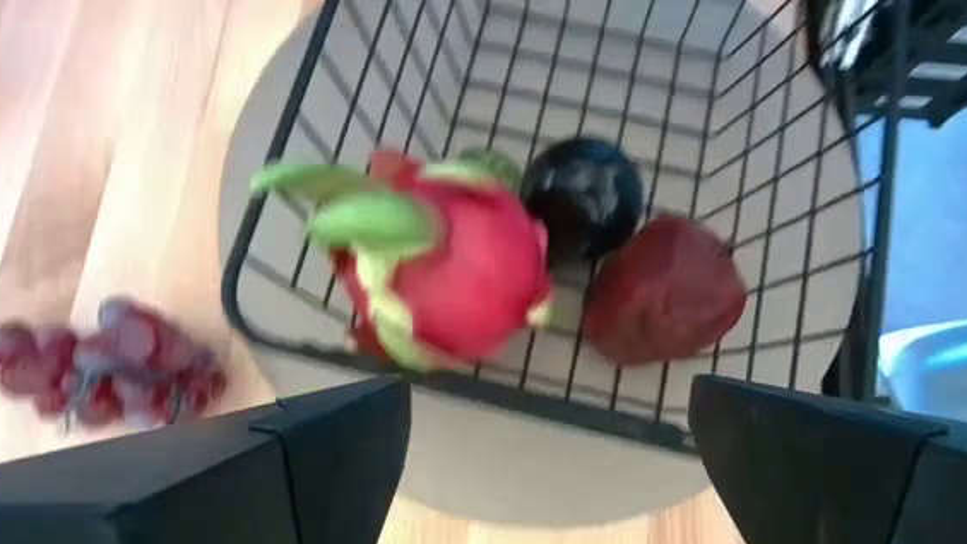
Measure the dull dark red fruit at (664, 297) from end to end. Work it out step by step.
Actual size ≈ 7.9 cm
Opposite edges: (606, 356), (721, 241)
Size in the image = √((721 − 606)² + (356 − 241)²) = 163 px
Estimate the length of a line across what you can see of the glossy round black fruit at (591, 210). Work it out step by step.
Actual size ≈ 6.1 cm
Opposite edges: (563, 141), (608, 252)
Size in the image = √((608 − 563)² + (252 − 141)²) = 120 px
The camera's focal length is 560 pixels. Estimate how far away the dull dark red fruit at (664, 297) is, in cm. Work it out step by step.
Depth = focal length × actual size ÷ size in the image = 560 × 7.9 ÷ 163 = 27.1 cm
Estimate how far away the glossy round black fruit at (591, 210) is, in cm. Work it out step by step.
Depth = focal length × actual size ÷ size in the image = 560 × 6.1 ÷ 120 = 28.5 cm
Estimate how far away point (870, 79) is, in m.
0.475
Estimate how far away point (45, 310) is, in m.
0.309
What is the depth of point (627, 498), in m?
0.294
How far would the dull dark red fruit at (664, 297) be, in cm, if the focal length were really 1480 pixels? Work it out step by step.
Depth = focal length × actual size ÷ size in the image = 1480 × 7.9 ÷ 163 = 71.7 cm
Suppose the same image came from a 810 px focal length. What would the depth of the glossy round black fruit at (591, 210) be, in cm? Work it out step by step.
Depth = focal length × actual size ÷ size in the image = 810 × 6.1 ÷ 120 = 41.2 cm
